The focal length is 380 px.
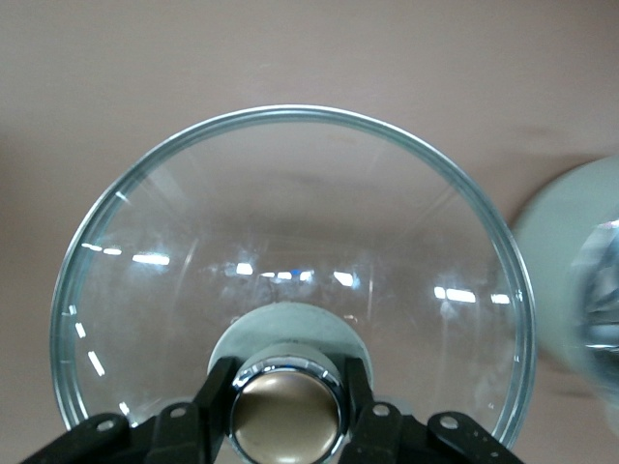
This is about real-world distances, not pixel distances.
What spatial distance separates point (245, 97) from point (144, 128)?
11.7 centimetres

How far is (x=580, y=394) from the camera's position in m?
0.485

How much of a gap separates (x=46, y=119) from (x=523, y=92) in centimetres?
52.7

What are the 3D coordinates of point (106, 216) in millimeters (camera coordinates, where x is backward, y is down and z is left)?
(-186, -10, 103)

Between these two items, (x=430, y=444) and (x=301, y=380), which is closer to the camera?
(x=430, y=444)

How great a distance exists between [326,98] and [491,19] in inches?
7.62

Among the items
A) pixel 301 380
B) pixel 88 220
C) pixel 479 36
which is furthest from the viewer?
pixel 479 36

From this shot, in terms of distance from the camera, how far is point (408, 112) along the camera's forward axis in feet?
1.354

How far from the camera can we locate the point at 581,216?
0.355 meters

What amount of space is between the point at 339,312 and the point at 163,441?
0.330 meters

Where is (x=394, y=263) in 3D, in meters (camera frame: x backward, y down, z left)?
(-0.425, 0.031, -0.092)

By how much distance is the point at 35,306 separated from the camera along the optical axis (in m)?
0.452

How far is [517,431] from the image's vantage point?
190 mm

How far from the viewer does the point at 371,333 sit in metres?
0.432

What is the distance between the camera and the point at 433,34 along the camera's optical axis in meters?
0.398

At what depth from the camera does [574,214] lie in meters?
0.363

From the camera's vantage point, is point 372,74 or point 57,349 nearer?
point 57,349

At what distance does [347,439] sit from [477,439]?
0.218 ft

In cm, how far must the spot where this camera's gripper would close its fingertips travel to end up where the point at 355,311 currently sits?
26.8

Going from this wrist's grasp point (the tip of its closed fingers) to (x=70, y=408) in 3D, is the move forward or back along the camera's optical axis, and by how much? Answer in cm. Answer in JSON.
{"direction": "forward", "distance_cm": 2.7}

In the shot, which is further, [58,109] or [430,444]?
[58,109]

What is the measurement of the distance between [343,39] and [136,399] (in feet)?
1.251

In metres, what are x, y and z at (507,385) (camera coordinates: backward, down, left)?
(-0.194, 0.078, -0.102)

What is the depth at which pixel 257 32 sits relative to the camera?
0.396 m

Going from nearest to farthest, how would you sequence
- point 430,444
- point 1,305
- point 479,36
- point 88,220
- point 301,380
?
point 430,444, point 301,380, point 88,220, point 479,36, point 1,305

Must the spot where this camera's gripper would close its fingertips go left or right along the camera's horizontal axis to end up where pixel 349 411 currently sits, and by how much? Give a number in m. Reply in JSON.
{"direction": "right", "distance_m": 0.024}

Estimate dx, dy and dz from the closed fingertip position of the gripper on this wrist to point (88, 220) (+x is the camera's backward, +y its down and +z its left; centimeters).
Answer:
(-2.0, -7.0, 10.0)
